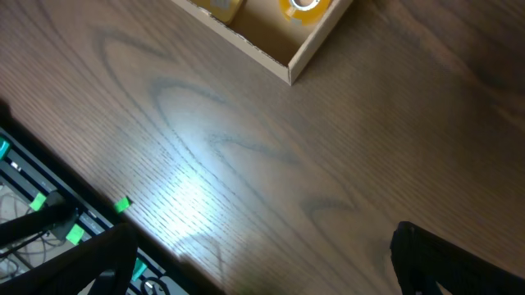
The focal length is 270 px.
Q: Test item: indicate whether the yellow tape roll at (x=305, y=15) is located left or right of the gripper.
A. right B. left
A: A
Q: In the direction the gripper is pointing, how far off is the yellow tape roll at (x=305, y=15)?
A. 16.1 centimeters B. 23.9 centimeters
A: B
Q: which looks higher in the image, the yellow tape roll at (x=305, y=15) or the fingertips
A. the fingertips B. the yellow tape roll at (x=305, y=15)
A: B
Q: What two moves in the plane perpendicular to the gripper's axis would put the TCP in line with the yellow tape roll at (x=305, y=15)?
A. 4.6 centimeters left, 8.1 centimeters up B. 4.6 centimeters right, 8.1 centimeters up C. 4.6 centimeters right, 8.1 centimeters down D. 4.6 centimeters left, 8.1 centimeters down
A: B
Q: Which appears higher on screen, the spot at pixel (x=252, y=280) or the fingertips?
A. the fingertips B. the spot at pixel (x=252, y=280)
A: A
